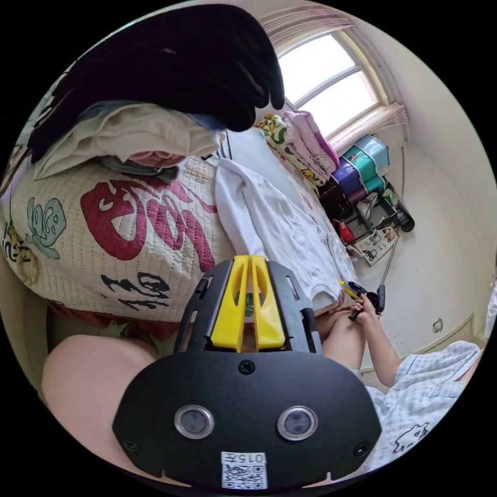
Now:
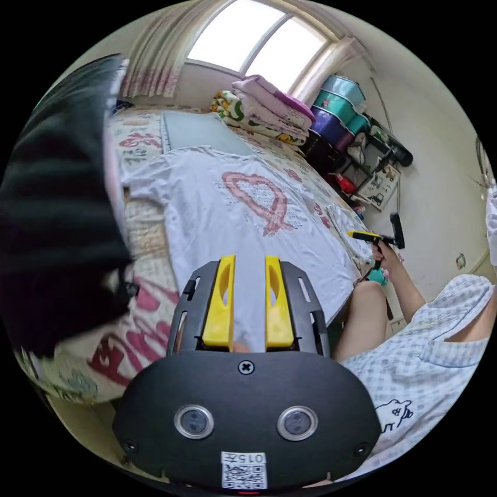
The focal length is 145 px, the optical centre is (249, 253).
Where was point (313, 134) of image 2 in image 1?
[333, 180]
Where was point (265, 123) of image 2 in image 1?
[297, 155]
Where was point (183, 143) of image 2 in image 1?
[235, 135]
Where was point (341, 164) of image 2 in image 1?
[348, 216]
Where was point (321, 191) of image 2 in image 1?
[325, 225]
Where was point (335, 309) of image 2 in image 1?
[324, 301]
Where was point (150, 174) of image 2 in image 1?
hidden
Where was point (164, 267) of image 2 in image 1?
[204, 189]
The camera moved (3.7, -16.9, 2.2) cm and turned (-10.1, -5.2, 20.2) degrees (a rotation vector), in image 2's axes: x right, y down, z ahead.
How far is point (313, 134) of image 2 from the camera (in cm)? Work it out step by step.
Same point in image 1: (333, 180)
Lens distortion: too large to triangulate
Estimated depth ~ 132.9 cm
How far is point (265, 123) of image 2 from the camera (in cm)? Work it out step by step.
Same point in image 1: (297, 155)
Lens distortion: too large to triangulate
Estimated depth ~ 96.3 cm
